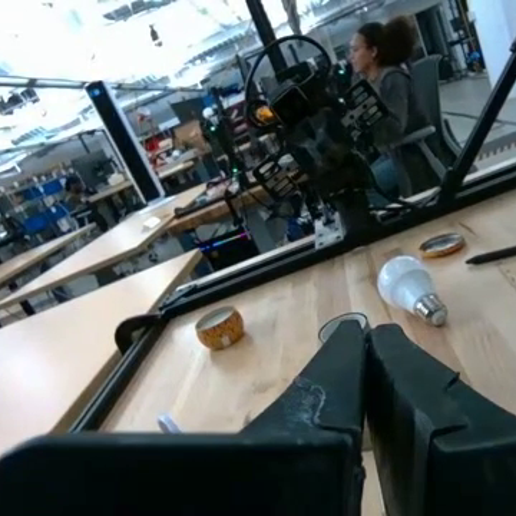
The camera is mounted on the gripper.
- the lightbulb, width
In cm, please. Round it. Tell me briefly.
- Close to 5 cm.
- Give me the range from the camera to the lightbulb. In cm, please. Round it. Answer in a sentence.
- That's 48 cm.
